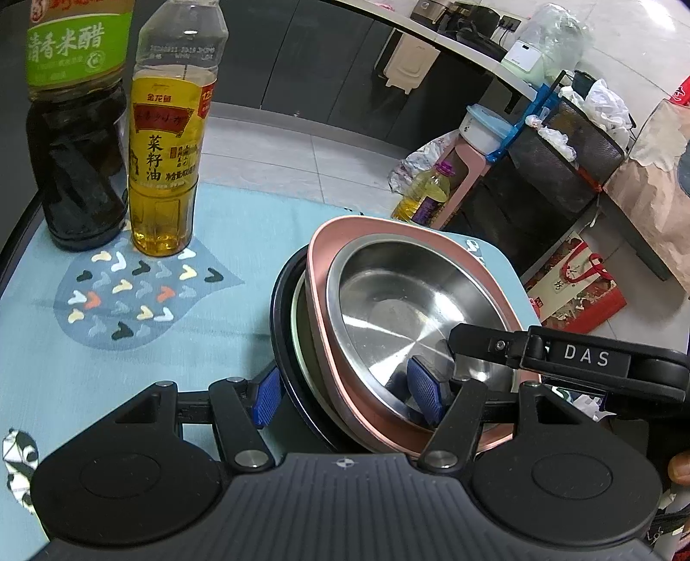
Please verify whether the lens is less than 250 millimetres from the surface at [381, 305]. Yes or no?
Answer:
yes
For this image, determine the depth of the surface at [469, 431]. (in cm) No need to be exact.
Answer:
Approximately 7 centimetres.
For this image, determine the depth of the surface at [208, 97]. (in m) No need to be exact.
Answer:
Around 0.16 metres.
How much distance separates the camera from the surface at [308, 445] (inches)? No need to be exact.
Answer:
It's about 8 inches away.
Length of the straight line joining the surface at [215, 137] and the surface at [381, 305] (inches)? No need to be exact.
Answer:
My estimate is 55 inches.
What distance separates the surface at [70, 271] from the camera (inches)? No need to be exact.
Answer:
The surface at [70, 271] sits about 7 inches away.
